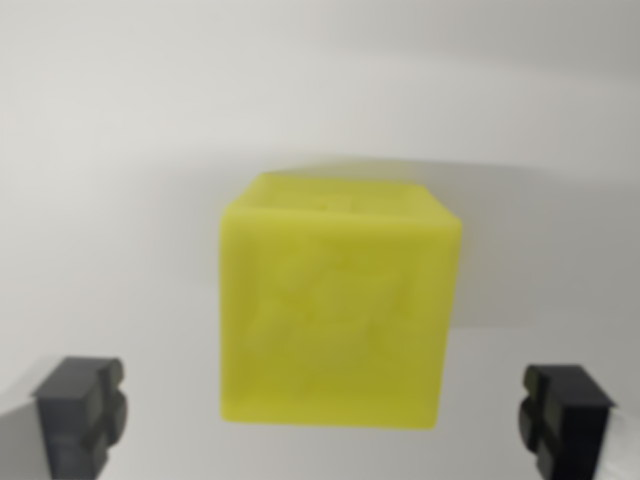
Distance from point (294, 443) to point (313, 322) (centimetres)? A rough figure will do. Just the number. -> 9
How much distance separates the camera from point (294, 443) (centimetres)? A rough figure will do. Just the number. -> 19
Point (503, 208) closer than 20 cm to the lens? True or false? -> true
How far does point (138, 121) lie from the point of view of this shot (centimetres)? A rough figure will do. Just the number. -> 16
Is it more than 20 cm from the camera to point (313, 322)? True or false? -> false
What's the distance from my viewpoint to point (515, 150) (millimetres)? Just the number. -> 161
